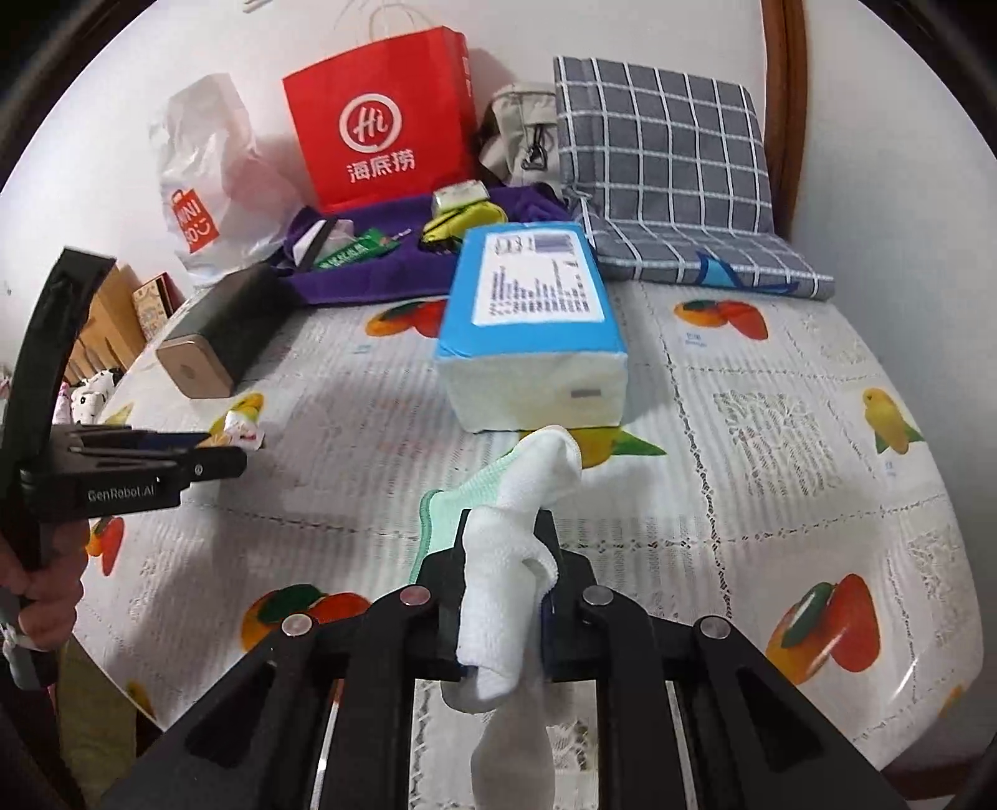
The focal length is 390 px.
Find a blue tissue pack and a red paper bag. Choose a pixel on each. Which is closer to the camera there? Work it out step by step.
Blue tissue pack: pixel (531, 349), depth ≈ 16.7 cm
Red paper bag: pixel (382, 113), depth ≈ 34.3 cm
Comparison: 16.7 < 34.3
Answer: blue tissue pack
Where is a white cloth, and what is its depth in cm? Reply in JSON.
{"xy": [510, 569], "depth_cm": 8.2}
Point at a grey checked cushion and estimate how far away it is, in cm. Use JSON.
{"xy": [662, 159], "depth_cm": 32.7}
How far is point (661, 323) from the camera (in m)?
0.261
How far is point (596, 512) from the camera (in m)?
0.172
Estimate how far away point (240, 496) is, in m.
0.195
